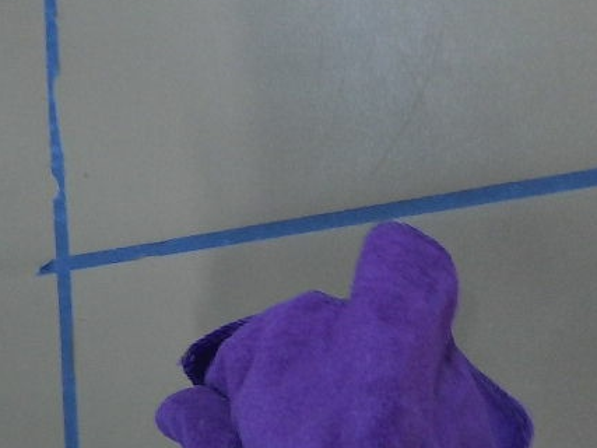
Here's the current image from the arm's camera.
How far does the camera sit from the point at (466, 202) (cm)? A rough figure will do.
38

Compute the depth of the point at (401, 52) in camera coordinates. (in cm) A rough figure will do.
40

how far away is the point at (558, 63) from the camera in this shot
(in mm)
383

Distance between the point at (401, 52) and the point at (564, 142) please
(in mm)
108

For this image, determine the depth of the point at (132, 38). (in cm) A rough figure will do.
44

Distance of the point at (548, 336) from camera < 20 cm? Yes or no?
no

